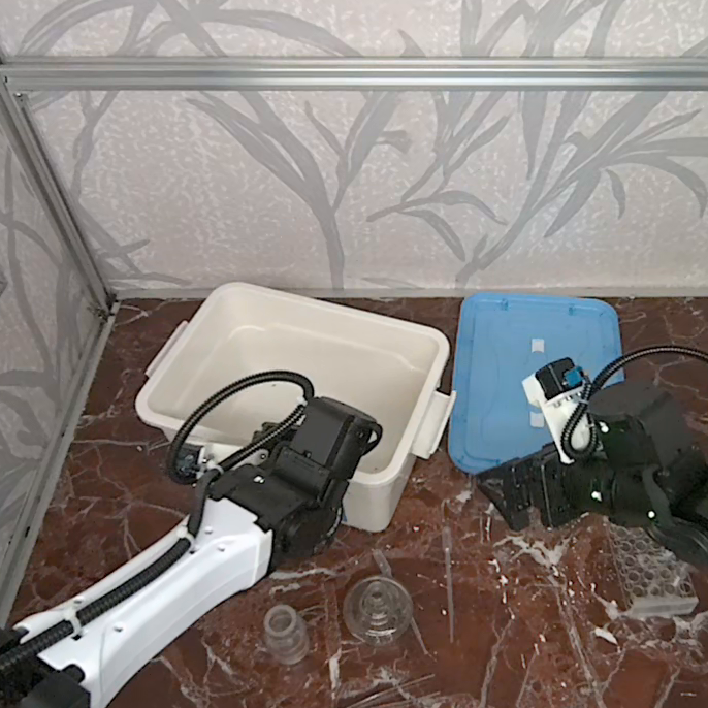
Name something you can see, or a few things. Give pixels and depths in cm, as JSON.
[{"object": "clear glass alcohol lamp", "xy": [378, 609], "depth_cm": 84.7}, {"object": "small clear glass beaker", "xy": [285, 633], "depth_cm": 81.2}]
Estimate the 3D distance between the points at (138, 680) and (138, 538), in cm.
17.8
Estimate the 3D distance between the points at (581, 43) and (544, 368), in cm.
49.7
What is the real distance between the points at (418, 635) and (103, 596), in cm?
48.3
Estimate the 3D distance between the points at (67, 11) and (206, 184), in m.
0.278
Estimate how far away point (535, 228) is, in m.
1.190
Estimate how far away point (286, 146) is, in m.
1.074
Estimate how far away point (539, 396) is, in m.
0.718
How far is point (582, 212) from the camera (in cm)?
116.8
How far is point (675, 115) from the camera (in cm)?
104.3
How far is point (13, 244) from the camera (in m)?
1.041
